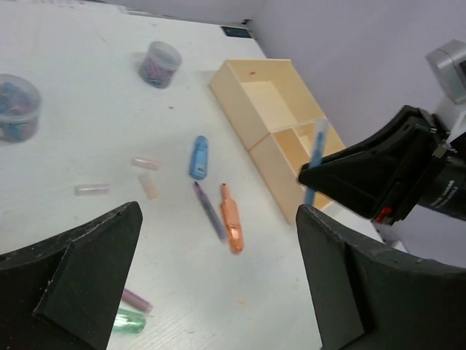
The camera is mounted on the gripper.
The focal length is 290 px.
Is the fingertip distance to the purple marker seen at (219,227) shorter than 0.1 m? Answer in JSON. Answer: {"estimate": false}
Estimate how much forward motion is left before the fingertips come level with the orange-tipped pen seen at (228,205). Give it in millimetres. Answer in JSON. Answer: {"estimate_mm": 181}
